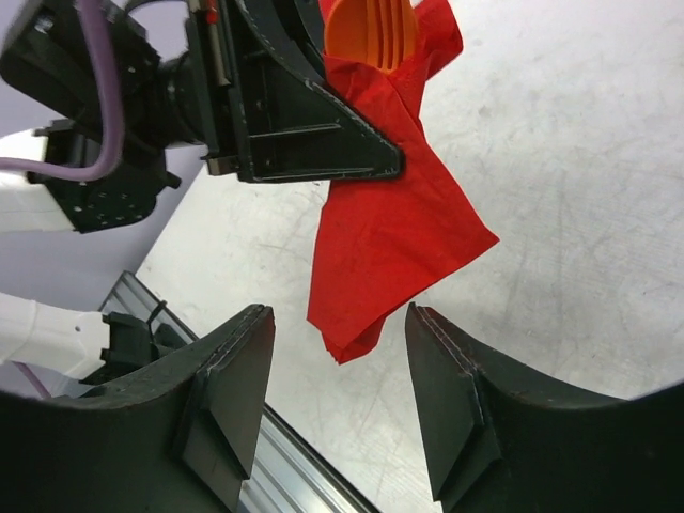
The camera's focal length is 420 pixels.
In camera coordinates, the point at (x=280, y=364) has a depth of 52.4 cm.
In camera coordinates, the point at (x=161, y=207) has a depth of 80.2 cm.
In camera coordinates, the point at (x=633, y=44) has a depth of 44.2 cm.
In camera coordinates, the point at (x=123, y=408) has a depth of 5.3 cm.
